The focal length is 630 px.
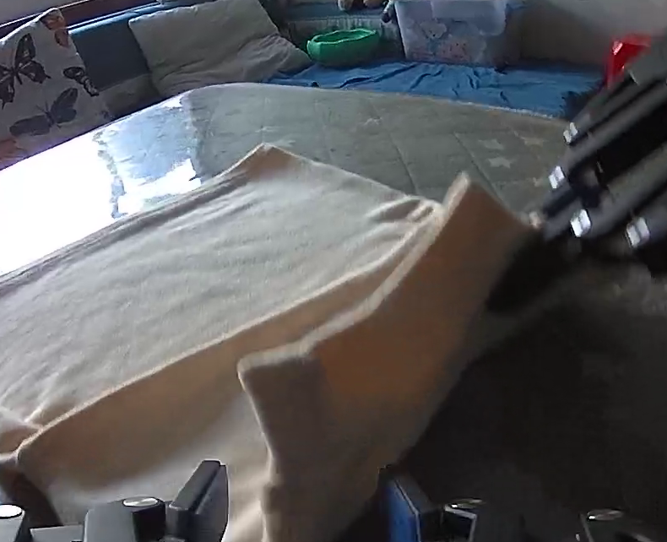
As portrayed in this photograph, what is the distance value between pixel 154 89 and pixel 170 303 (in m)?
2.07

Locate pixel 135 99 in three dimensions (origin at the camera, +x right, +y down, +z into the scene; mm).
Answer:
(-705, -631, 2130)

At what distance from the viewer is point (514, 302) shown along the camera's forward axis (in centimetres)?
23.3

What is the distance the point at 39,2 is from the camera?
2.42 m

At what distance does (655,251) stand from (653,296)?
115 millimetres

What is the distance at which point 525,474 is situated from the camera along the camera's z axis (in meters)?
0.20

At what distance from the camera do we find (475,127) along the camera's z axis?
0.52 m

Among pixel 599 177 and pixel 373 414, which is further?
pixel 599 177

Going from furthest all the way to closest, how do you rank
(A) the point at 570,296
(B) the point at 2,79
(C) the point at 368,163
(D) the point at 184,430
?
(B) the point at 2,79 > (C) the point at 368,163 > (A) the point at 570,296 > (D) the point at 184,430

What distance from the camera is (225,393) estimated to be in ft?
0.74

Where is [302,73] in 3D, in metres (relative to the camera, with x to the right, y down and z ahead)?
(-0.107, -0.725, 2.213)

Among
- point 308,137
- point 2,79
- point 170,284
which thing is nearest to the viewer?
point 170,284

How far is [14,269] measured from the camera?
364 mm

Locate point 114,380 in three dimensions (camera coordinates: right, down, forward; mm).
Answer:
(-94, 46, 254)

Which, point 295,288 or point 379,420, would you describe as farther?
point 295,288

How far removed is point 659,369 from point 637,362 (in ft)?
0.03

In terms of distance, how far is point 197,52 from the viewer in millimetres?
2190

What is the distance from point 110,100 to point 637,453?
7.111 ft

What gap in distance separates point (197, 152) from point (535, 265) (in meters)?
0.39

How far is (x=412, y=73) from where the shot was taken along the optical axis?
6.547 feet

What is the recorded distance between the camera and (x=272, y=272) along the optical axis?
0.32 metres

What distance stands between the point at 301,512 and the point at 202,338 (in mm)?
137

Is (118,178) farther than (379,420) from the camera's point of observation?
Yes
